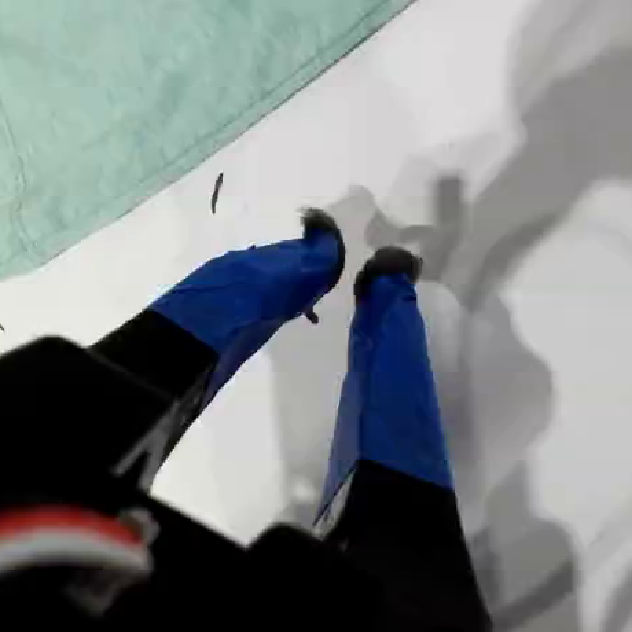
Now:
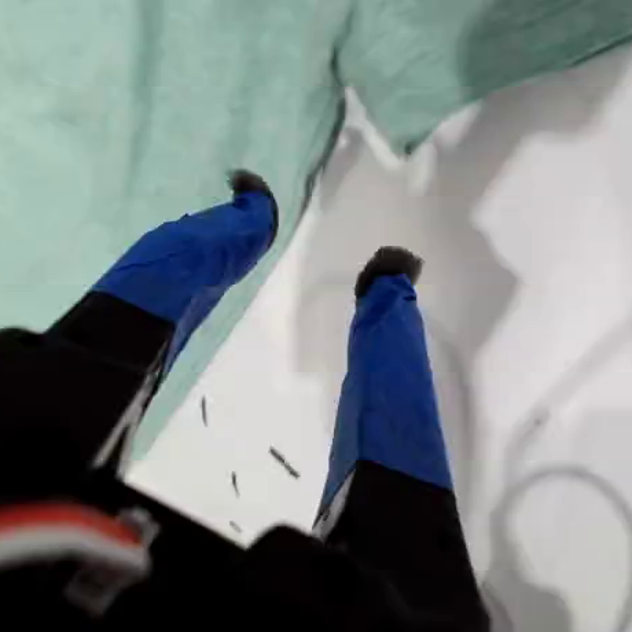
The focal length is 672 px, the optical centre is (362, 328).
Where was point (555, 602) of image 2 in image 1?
[579, 604]
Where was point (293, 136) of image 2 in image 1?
out of view
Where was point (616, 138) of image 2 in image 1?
out of view
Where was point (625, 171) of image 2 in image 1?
out of view
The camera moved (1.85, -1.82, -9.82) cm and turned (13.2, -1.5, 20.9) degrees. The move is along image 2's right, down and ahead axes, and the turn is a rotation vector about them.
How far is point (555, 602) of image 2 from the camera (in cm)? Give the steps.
In image 1: (579, 604)
Lens distortion: small
Without the rotation = (579, 604) rotated by (-13.2, 1.5, -20.9) degrees = (751, 690)
Disparity in x = 751 − 555 = 196 px
Pixels from centre = 751 − 362 = 389 px
Depth = (focal length × move right − pixels from centre × move ahead) / disparity = (672 × 1.85 − 389 × (-9.82)) / 196 = (1243.2 − (-3819.98)) / 196 = 5063.18 / 196 = 25.8 cm
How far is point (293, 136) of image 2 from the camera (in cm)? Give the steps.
In image 1: out of view, so can't triangulate
Depth by eye ≈ 25.6 cm
